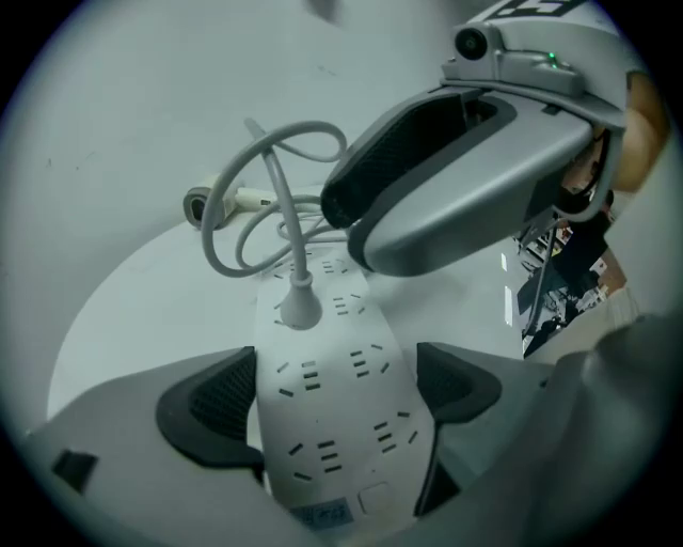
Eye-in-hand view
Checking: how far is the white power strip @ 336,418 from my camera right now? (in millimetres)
61
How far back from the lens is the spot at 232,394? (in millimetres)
48
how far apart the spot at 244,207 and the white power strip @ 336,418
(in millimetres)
333
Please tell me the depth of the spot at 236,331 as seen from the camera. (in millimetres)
115
